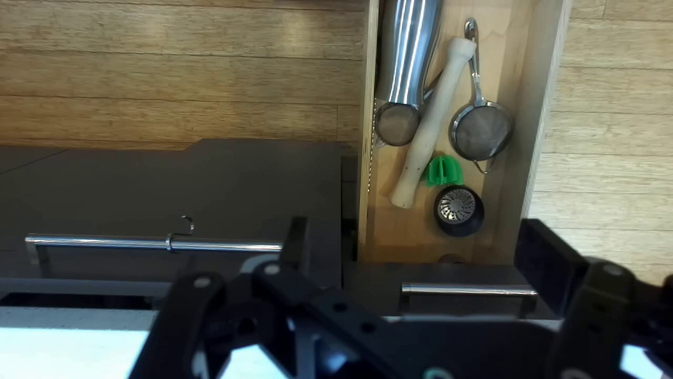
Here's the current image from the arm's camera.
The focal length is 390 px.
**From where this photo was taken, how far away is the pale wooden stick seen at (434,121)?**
Around 23.9 in.

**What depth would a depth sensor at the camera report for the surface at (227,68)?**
Around 47.6 in.

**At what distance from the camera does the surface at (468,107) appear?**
Around 24.5 in.

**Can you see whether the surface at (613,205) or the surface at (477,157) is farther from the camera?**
The surface at (613,205).

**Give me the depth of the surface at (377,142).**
Around 25.3 in.

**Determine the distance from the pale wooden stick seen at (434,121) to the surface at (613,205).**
Around 39.4 in.

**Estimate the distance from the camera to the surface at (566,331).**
Around 3.3 in.

